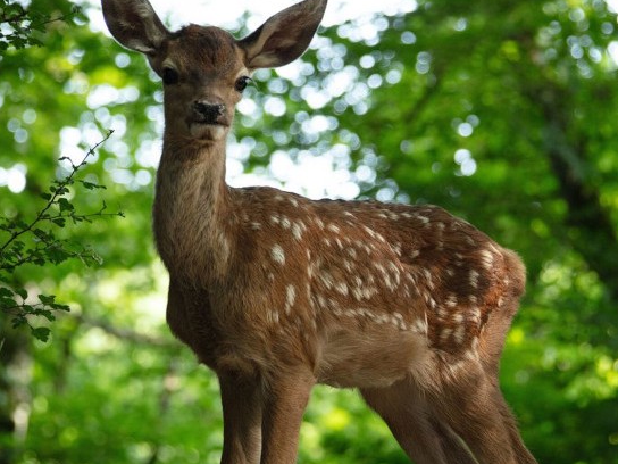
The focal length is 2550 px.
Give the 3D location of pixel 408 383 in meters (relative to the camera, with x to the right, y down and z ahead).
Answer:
(0.38, 0.58, 9.70)

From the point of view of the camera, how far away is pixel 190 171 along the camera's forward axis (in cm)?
855

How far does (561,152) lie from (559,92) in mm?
2451

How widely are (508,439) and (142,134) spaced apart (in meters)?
20.3

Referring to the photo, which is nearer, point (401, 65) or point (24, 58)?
point (24, 58)

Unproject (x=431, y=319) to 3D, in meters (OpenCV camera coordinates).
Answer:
(0.46, 0.33, 9.69)

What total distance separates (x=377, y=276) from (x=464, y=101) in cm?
1357

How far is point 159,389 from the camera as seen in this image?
3615cm

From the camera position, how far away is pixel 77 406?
25.1 metres

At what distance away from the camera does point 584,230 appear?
21904 mm

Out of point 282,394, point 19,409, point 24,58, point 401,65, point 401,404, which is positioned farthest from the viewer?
point 19,409

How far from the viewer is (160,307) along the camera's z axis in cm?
4224

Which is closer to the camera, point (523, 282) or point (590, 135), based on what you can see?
point (523, 282)

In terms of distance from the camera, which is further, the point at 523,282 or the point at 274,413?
the point at 523,282

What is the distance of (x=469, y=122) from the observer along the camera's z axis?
23.0 meters

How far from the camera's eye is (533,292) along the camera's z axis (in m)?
20.3

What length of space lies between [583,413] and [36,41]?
1174 cm

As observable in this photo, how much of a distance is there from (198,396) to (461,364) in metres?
26.4

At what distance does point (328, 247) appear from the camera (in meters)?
9.24

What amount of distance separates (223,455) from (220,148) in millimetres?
1056

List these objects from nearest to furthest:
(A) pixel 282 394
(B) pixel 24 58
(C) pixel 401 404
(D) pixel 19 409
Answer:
(A) pixel 282 394 < (C) pixel 401 404 < (B) pixel 24 58 < (D) pixel 19 409

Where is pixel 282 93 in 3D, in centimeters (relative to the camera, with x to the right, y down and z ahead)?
(-21, -110, 2043)

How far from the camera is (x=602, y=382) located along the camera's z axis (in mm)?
24606
